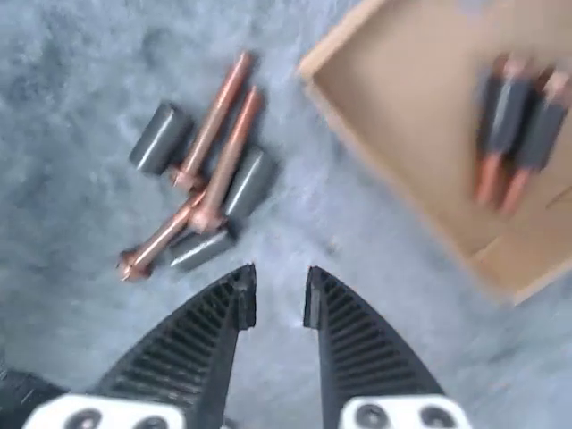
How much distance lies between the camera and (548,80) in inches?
7.47

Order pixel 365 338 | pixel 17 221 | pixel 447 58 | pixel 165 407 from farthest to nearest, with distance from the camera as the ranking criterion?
pixel 17 221
pixel 447 58
pixel 365 338
pixel 165 407

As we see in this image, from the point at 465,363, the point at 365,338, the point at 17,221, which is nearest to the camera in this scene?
the point at 365,338

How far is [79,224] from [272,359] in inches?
5.30

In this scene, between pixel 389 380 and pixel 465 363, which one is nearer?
pixel 389 380

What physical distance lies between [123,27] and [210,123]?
0.194ft

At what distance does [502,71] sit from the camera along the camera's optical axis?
19.0 centimetres

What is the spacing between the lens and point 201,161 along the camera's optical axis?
20.0cm

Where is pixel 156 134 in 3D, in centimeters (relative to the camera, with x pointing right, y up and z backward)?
(-6.6, 3.8, -19.2)

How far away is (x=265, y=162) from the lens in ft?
0.667

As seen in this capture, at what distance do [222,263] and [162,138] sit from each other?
76mm

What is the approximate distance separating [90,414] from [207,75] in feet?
0.528

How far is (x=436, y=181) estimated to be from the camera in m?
0.211

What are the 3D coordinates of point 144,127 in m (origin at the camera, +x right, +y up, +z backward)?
(-0.076, 0.044, -0.203)

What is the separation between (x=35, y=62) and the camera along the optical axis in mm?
194

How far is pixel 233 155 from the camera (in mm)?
201

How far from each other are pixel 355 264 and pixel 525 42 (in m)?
0.138

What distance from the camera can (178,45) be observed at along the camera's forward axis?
19.2 centimetres

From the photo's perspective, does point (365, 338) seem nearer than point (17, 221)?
Yes

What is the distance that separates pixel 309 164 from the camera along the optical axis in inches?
8.22

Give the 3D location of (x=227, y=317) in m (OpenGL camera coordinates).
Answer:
(-0.018, -0.027, -0.106)

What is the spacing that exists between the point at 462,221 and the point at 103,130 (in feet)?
0.631

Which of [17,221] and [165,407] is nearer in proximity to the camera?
[165,407]
